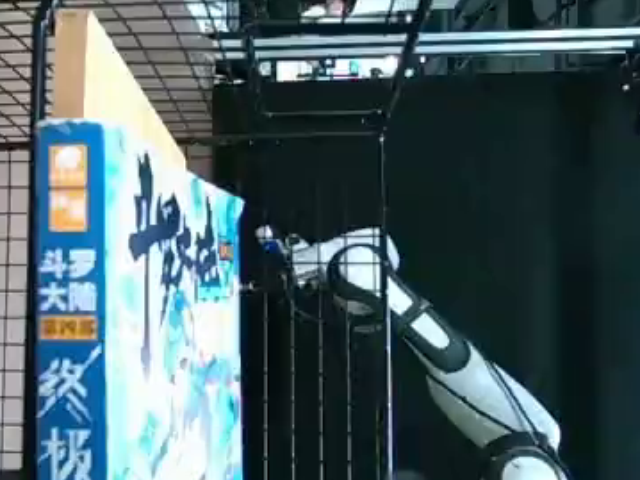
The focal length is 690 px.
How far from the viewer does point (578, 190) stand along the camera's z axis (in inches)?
56.34

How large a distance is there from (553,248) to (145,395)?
1.374m

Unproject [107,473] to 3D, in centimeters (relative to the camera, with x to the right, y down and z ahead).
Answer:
(-4.0, 4.4, 12.5)

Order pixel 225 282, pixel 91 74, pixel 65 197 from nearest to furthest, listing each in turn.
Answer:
pixel 65 197 < pixel 91 74 < pixel 225 282

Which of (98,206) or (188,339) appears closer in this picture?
(98,206)

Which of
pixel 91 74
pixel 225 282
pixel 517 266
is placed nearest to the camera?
pixel 91 74

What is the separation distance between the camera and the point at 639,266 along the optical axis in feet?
4.723

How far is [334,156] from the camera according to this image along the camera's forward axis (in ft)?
4.617

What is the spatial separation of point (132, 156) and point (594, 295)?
55.93 inches

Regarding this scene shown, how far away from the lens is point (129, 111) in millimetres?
220

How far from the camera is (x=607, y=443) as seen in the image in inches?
56.64

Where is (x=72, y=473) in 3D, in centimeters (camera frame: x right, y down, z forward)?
(-4.7, 4.4, 12.4)

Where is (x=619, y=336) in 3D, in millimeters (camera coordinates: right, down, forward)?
(596, 194, 1440)

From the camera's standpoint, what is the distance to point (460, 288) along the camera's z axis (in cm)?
142.4

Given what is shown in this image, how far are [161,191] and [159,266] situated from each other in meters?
0.020

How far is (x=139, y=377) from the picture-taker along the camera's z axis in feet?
0.490

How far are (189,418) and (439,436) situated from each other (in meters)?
1.219

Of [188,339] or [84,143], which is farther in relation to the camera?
[188,339]

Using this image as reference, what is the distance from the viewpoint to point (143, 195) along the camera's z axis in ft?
0.520

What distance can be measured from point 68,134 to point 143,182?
2.8 centimetres

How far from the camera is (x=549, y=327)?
4.702ft

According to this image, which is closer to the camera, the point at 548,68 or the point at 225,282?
the point at 225,282

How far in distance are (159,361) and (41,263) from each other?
0.153 feet
